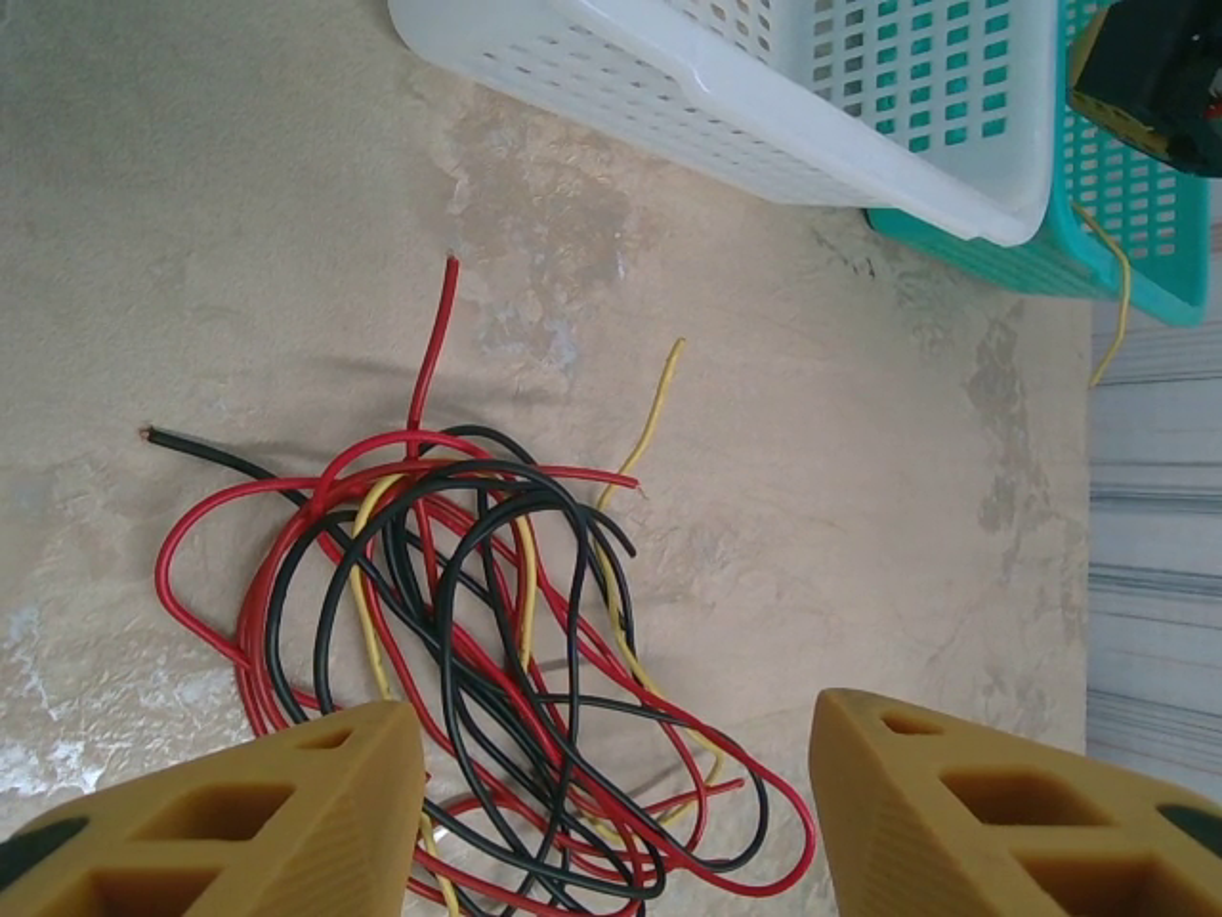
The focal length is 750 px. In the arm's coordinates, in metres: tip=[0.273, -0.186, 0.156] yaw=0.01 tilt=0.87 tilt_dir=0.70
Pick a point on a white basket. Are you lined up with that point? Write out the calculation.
White basket: pixel (913, 106)
Going straight down, the gripper lands at: (262, 601)
Gap right in the picture ≈ 0.234 m
Gap up in the picture ≈ 0.193 m
Picture right, in the arm's axes = (cos(yaw), sin(yaw)) = (cos(0.01), sin(0.01)) = (1.000, 0.010)
Picture up, in the arm's axes = (-sin(yaw), cos(yaw)) = (-0.010, 1.000)
Move = gap right × picture right + gap up × picture up = 0.234 × (1.000, 0.010) + 0.193 × (-0.010, 1.000) = (0.232, 0.195) m
New position = tip + move = (0.273, -0.186) + (0.232, 0.195) = (0.505, 0.009) m
Distance to move = √(0.232² + 0.195²) = 0.303 m
Lined up (within 0.02 m)? 0.303 ≥ 0.02, so no
